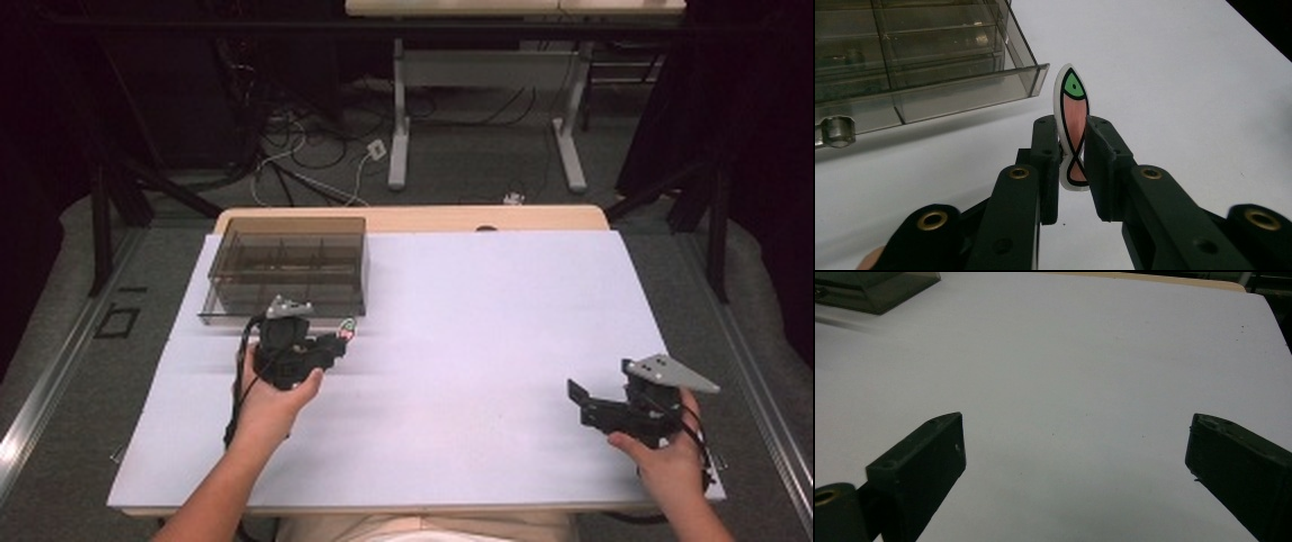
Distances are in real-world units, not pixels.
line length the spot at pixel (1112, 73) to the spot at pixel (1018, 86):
16.9 centimeters
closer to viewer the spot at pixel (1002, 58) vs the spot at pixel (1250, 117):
the spot at pixel (1002, 58)
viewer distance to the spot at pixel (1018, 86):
13.8 centimeters
